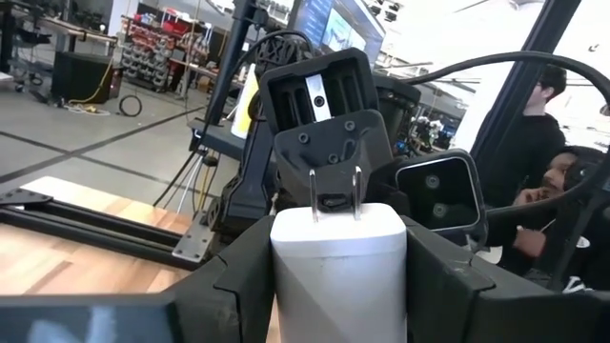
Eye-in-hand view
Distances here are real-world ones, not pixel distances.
From the point at <72, 244> to the point at <389, 323> it is 22.2 inches.
The distance from the point at <244, 178> to the point at <365, 261> is 16.4 inches.
Along the camera's viewing axis, the point at <244, 178> is 19.0 inches out.
Measured in 3D, the distance from the point at <207, 73> to the point at <398, 111> is 197.8 inches.
The depth of the point at <389, 323> is 3.4 inches.
From where the picture was taken, the point at <365, 261> is about 3.2 inches away.
